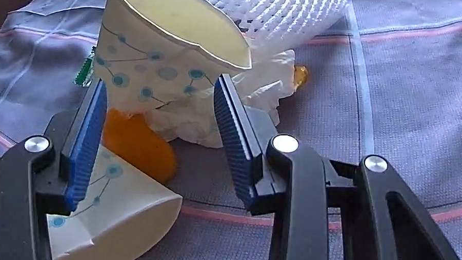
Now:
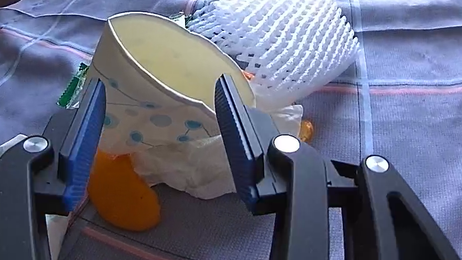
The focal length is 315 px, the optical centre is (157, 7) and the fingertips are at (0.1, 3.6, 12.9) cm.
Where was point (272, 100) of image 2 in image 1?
[265, 49]
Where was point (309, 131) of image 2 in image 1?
[304, 73]
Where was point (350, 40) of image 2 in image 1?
out of view
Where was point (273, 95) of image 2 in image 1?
[266, 44]
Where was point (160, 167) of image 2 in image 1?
[172, 121]
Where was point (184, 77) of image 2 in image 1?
[185, 31]
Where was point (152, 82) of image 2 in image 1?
[154, 29]
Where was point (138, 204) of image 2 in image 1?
[154, 156]
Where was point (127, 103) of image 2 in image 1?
[135, 58]
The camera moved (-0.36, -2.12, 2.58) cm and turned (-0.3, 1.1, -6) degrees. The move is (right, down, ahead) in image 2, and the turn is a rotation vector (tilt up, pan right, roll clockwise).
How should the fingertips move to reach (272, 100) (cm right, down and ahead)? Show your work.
Same point in image 1: (265, 49)
Lens distortion: too large to triangulate
Depth: about 16.5 cm
Right of the camera: about 6.5 cm
Down from the camera: about 5.3 cm
From the fingertips = (right, down, depth) - fingertips = (6.5, 5.3, 16.5) - (0.1, 3.6, 12.9) = (6.4, 1.7, 3.6) cm
Would the fingertips close on that exact spot? no
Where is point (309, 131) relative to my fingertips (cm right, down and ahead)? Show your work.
Same point in image 1: (304, 73)
Lens distortion: too large to triangulate
Depth: about 15.9 cm
Right of the camera: about 8.9 cm
Down from the camera: about 7.2 cm
From the fingertips = (right, down, depth) - fingertips = (8.9, 7.2, 15.9) - (0.1, 3.6, 12.9) = (8.8, 3.6, 3.0) cm
Would the fingertips close on that exact spot? no
